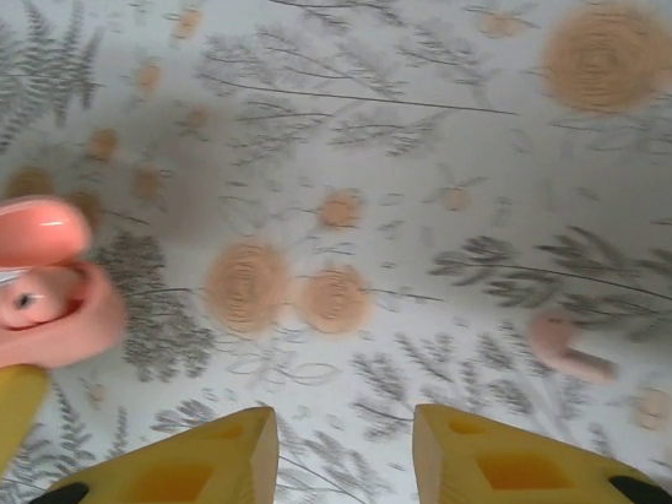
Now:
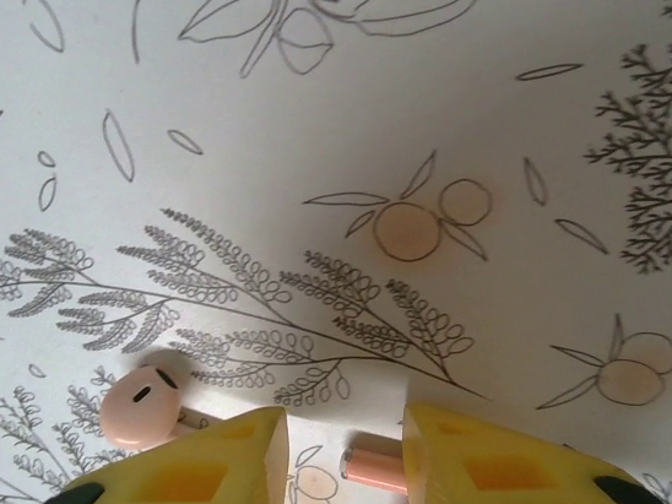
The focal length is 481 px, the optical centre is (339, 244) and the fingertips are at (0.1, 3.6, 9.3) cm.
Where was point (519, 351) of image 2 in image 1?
out of view
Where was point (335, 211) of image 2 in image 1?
out of view
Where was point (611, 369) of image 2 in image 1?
out of view
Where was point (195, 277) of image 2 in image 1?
[583, 262]
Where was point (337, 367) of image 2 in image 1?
out of view
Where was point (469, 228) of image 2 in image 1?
out of view
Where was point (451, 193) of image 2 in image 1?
out of view
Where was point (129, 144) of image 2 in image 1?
[554, 194]
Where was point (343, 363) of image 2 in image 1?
out of view
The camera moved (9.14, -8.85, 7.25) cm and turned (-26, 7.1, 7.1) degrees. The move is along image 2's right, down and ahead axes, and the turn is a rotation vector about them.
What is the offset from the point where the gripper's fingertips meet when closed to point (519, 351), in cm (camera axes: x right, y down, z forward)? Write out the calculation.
Same point in image 1: out of view, so can't triangulate
Estimated depth ≈ 8.7 cm
Right of the camera = (x − centre x) × depth ÷ focal length = (519 − 339) × 8.7 ÷ 481 = 3.3 cm
Down from the camera = (y − centre y) × depth ÷ focal length = (351 − 244) × 8.7 ÷ 481 = 1.9 cm
Offset = (right, down, depth) − fingertips = (3.3, 1.9, 8.7) − (0.1, 3.6, 9.3) = (3.2, -1.7, -0.6) cm
Between the fingers? maybe
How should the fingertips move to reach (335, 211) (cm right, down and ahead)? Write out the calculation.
Same point in image 1: out of view, so can't triangulate
Estimated depth ≈ 8.5 cm
Right of the camera = (x − centre x) × depth ÷ focal length = (335 − 339) × 8.5 ÷ 481 = -0.1 cm
Down from the camera = (y − centre y) × depth ÷ focal length = (211 − 244) × 8.5 ÷ 481 = -0.6 cm
Offset = (right, down, depth) − fingertips = (-0.1, -0.6, 8.5) − (0.1, 3.6, 9.3) = (-0.2, -4.2, -0.8) cm
Between the fingers? no
